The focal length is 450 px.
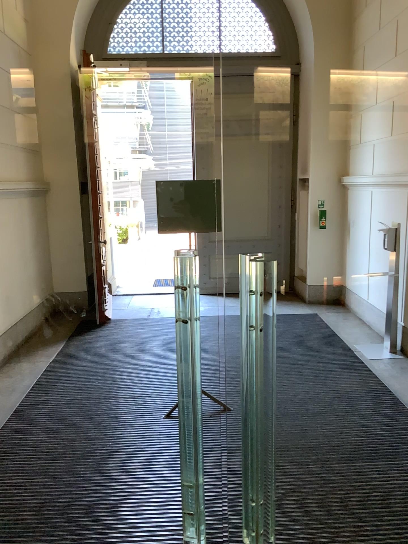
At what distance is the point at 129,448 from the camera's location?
307 centimetres

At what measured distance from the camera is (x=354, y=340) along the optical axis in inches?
195

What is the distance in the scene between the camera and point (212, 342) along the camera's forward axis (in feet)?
16.4

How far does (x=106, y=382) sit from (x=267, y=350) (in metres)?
3.02

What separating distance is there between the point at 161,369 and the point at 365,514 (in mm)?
2371

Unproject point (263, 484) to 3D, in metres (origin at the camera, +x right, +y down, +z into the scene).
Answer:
(0.36, 1.29, 2.66)

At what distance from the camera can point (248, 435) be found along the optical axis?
319 cm

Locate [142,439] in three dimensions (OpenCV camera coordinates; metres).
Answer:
(-0.43, 1.22, 3.17)

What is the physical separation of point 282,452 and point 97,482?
1.19m

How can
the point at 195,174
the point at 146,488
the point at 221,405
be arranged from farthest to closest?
the point at 221,405 → the point at 146,488 → the point at 195,174

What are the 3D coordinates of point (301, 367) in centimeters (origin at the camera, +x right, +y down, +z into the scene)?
(94, 97, 430)

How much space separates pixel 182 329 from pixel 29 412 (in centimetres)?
251

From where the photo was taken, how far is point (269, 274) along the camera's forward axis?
1447mm

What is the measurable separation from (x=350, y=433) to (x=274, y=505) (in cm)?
96

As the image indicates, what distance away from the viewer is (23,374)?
4254 mm

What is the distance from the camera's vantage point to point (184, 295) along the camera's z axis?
1590 mm

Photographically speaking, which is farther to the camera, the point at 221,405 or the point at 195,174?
the point at 221,405

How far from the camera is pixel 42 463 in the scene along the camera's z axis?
9.63 ft

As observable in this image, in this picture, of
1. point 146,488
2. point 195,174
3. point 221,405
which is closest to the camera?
point 195,174

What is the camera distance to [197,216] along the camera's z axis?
3477mm

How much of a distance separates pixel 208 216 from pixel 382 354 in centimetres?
239

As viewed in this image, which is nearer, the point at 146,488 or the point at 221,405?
the point at 146,488
